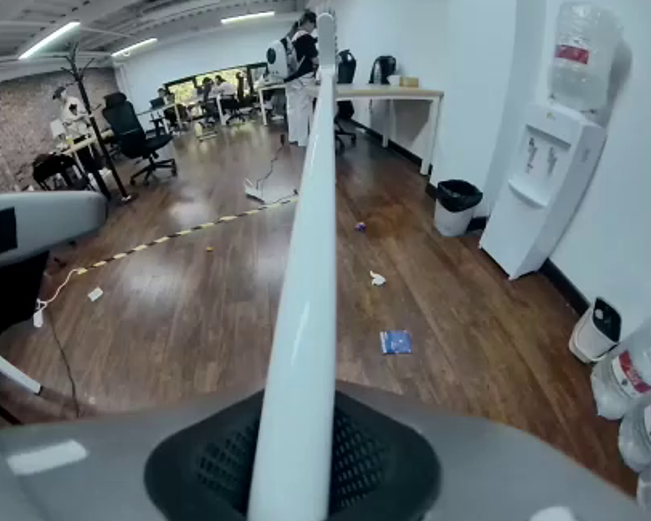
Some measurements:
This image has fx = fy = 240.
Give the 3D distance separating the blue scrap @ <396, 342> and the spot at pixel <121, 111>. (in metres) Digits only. 3.68
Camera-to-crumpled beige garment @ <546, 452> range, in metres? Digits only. Not in view
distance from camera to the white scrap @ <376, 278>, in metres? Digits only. 1.23
